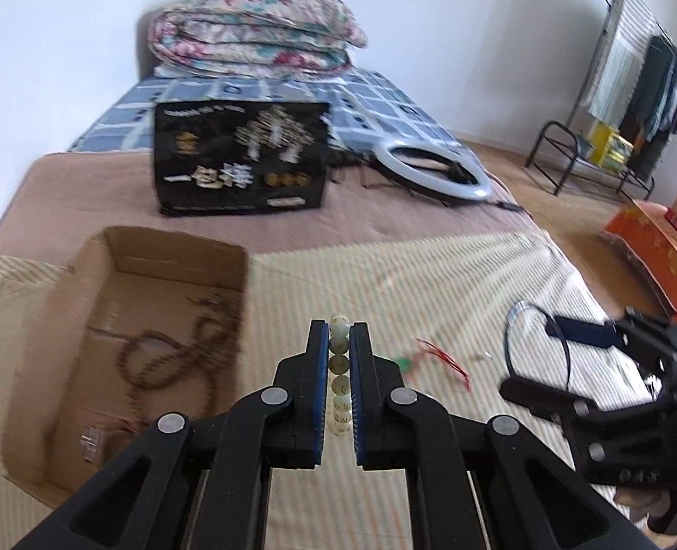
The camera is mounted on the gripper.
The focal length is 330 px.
**Question:** depth from camera for the surface at (525, 128)
**Answer:** 185.0 cm

**Question:** Checking: how far is the surface at (455, 254) from my camera right now?
**Answer:** 46.1 cm

**Question:** Distance of the surface at (430, 342) from camera < 15 cm?
**Answer:** no

